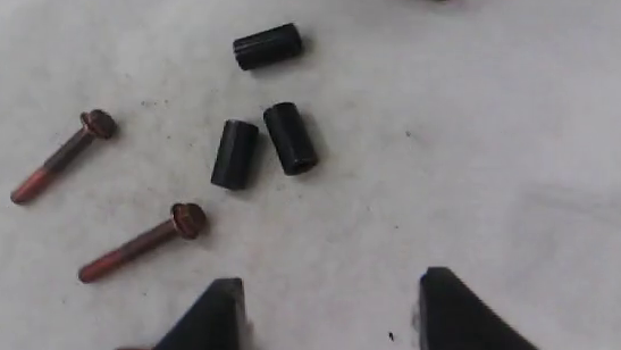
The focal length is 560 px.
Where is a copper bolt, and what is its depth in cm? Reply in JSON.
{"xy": [98, 124], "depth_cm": 31.9}
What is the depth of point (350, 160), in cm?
27.6
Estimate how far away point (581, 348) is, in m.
0.217
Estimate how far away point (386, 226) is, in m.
0.258
